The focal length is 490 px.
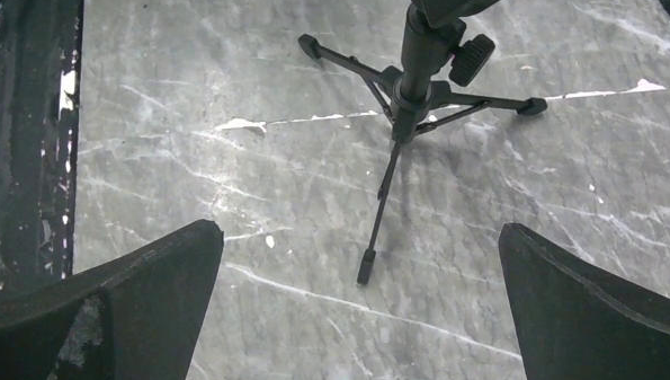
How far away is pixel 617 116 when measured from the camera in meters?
0.339

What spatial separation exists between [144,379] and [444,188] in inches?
10.25

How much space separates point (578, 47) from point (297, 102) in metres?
0.215

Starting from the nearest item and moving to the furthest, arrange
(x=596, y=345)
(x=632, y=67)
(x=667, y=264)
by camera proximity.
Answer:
1. (x=596, y=345)
2. (x=667, y=264)
3. (x=632, y=67)

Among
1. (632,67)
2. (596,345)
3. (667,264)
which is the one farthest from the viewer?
(632,67)

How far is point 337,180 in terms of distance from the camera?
0.344 metres

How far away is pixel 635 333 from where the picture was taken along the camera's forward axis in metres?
0.070

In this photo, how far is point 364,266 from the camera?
0.327 m

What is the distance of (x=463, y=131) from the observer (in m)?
0.345

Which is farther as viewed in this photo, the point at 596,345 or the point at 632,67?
the point at 632,67

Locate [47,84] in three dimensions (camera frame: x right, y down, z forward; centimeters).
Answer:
(-21.0, -7.8, 37.1)

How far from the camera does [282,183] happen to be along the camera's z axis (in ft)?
1.136

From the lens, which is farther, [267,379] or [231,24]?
[231,24]

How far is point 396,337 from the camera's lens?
32.1 cm

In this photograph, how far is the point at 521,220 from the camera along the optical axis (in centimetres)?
32.9

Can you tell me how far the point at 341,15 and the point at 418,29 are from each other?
0.650ft

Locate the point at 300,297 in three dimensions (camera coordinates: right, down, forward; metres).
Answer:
(-0.023, 0.071, 0.330)

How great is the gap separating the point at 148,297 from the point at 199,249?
30 millimetres

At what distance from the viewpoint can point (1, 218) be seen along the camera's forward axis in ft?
1.154

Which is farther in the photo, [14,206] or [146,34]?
[146,34]

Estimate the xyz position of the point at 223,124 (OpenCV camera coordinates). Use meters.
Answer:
(-0.079, -0.047, 0.358)

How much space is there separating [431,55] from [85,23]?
0.992ft

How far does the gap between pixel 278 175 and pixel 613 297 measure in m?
0.279
